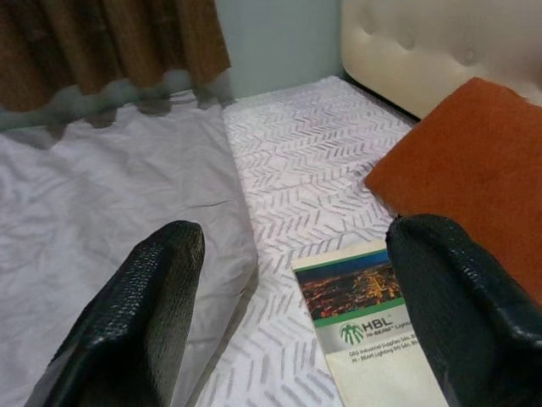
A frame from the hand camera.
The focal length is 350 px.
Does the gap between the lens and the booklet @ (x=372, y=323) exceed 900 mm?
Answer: No
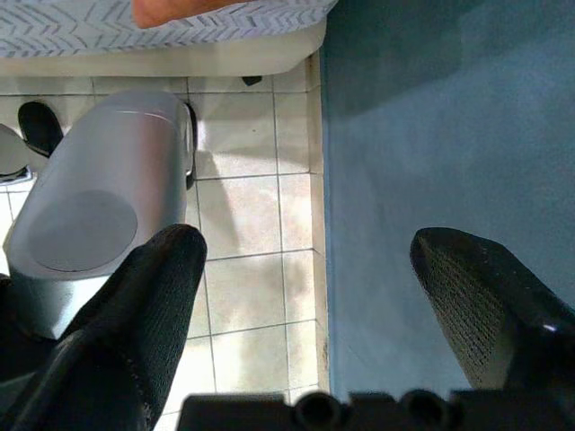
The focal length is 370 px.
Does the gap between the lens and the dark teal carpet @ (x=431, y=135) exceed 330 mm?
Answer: Yes
